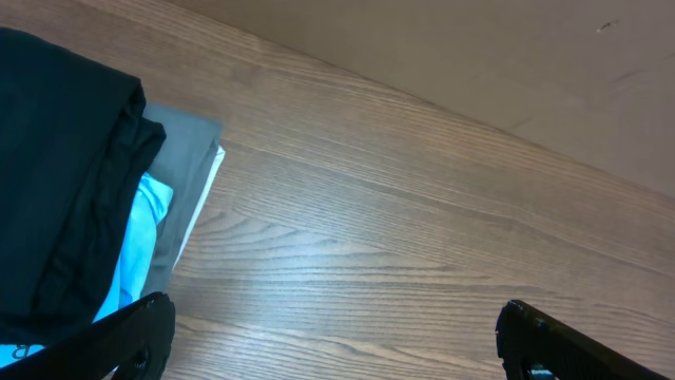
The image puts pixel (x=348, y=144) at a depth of 0.493 metres.
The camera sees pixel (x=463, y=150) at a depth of 0.564 metres.
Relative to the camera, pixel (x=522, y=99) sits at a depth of 0.504 metres.
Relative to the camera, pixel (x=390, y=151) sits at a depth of 0.515 metres.
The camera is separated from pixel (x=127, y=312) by 0.076 metres.
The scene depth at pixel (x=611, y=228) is 0.647 metres.
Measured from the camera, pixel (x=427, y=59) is 0.460 metres away.
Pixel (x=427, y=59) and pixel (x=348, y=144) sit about 0.156 metres from each other.
